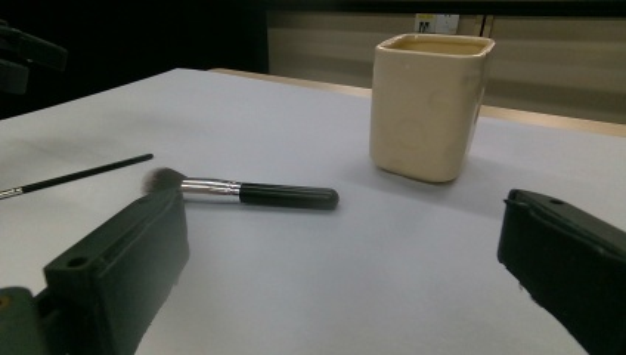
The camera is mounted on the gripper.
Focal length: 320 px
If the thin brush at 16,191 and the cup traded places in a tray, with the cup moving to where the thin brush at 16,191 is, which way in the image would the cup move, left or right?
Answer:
left
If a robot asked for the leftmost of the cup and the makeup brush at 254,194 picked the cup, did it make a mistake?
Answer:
yes
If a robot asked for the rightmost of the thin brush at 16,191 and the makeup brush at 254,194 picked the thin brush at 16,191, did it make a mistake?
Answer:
yes
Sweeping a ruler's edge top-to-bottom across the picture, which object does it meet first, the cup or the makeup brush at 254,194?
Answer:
the cup
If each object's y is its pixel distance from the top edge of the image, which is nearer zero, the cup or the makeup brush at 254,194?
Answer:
the cup
